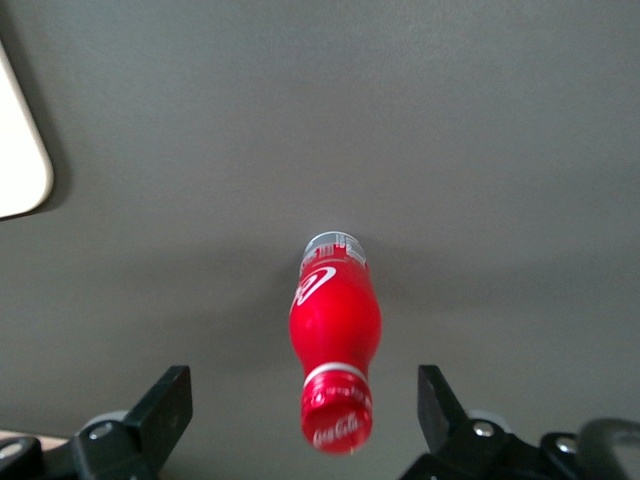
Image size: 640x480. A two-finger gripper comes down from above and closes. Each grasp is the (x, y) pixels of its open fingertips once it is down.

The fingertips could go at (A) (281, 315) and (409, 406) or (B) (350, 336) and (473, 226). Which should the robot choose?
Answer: A

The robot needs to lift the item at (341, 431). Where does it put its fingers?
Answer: [[278, 356], [393, 355]]

